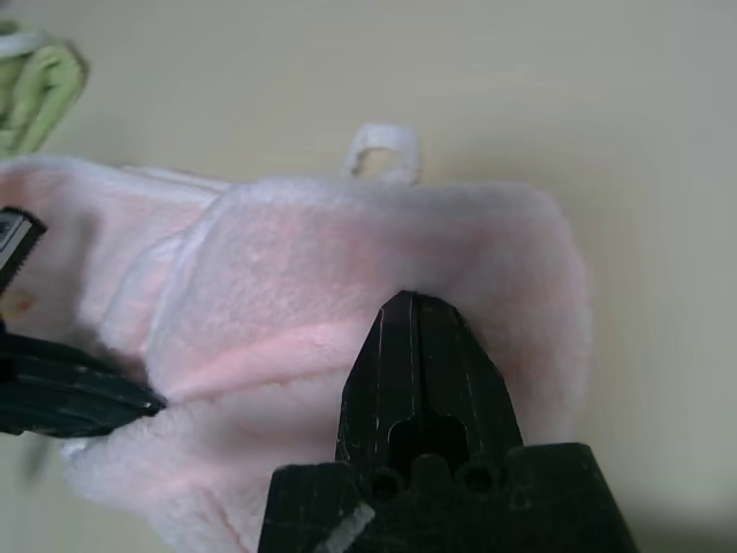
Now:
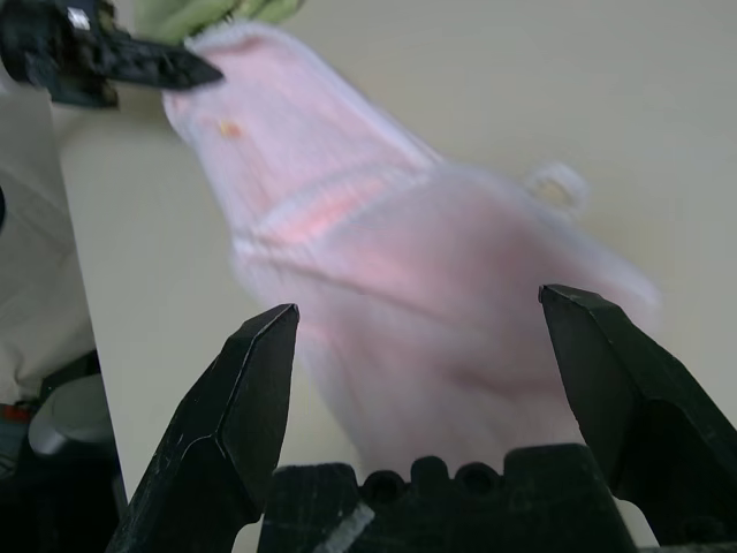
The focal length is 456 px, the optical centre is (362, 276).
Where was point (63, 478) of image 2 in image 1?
out of view
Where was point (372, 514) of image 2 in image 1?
on the gripper
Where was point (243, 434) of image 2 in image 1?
on the gripper
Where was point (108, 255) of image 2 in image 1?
out of view
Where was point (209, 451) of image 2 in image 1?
on the gripper
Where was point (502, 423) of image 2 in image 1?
hidden
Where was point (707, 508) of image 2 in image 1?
on the gripper
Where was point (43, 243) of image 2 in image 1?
out of view
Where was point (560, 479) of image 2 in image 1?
on the gripper
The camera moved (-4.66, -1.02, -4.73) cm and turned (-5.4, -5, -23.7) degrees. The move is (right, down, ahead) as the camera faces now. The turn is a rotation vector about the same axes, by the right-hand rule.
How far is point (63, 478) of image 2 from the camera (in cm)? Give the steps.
In image 1: out of view, so can't triangulate
Depth by eye ≈ 43.0 cm
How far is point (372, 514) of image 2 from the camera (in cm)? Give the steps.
In image 1: it moves with the camera, so can't triangulate
Depth by eye ≈ 5.9 cm
